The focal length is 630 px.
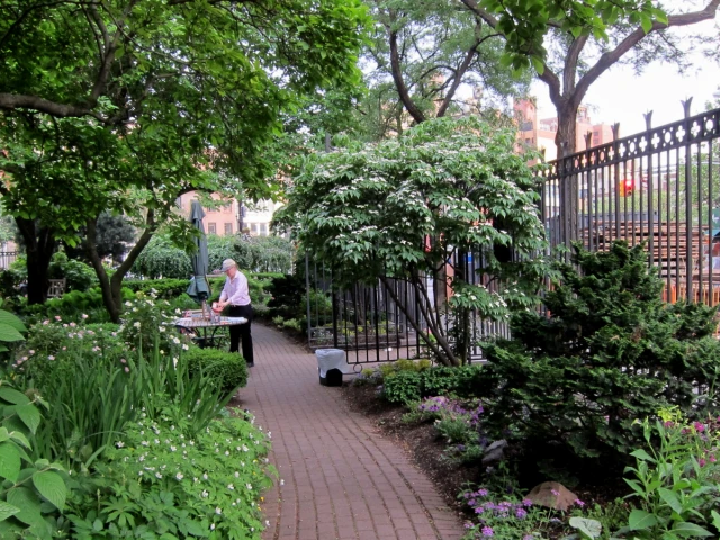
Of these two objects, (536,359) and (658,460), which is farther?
(536,359)

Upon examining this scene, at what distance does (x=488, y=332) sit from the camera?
8.88 metres

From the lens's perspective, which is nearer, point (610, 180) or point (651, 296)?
point (651, 296)

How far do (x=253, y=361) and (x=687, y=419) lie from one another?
26.9 feet

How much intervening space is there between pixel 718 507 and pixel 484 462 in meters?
1.60

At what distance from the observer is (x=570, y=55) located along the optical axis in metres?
13.5

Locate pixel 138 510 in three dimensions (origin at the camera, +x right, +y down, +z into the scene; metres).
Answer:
(-0.94, 1.03, 2.69)

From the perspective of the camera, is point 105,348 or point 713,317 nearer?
point 713,317

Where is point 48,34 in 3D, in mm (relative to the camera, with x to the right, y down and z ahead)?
(-3024, -2291, 6111)

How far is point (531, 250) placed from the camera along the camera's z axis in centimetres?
700

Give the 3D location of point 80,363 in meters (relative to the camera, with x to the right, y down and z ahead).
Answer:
(-1.68, 0.56, 3.78)

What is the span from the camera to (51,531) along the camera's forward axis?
2239 mm

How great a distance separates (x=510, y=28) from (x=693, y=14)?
1079cm

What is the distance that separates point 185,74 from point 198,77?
16 cm

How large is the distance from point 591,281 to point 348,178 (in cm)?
353

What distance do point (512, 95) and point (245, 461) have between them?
17.0 meters

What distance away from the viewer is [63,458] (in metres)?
2.90

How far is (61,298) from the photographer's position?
17439 millimetres

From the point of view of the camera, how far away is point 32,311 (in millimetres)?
13752

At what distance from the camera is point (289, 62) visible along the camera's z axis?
557 centimetres

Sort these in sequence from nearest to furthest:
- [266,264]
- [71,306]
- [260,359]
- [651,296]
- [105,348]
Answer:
[651,296] < [105,348] < [260,359] < [71,306] < [266,264]

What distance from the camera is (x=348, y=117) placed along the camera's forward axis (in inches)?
608

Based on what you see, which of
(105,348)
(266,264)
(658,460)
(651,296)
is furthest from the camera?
(266,264)
